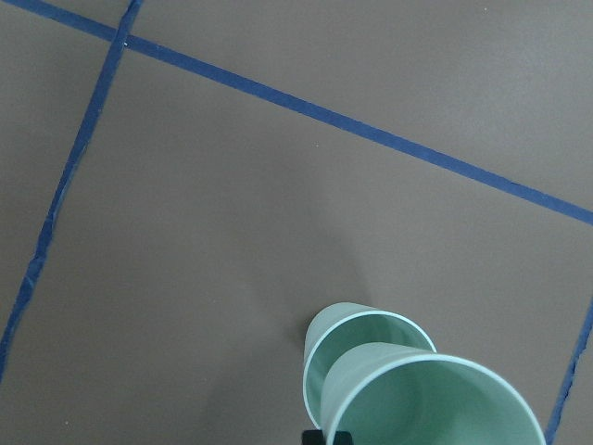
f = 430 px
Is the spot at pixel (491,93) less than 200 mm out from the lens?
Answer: no
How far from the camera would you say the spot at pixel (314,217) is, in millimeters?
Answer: Approximately 312 mm.
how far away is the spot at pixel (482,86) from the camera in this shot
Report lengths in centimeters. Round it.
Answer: I'd say 32 cm.
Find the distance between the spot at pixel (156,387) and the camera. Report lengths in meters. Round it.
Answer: The spot at pixel (156,387) sits about 0.30 m away.
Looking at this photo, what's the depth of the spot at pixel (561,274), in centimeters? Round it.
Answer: The camera is 33 cm from the spot at pixel (561,274).
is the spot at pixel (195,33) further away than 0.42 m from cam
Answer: no
